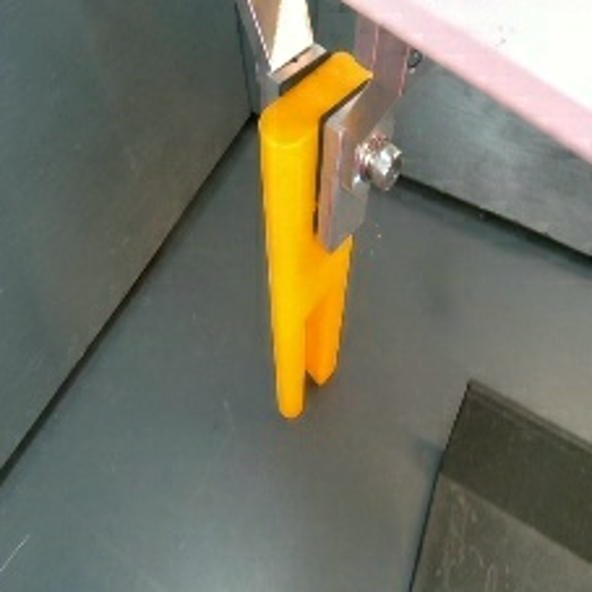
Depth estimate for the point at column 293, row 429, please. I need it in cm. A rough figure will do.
23cm.
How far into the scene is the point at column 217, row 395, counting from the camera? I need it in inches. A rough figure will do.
10in.
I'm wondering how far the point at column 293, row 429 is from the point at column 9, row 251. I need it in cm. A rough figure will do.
18cm.
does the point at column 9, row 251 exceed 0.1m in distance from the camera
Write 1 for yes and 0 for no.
1
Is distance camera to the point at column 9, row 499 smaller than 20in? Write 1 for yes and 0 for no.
1
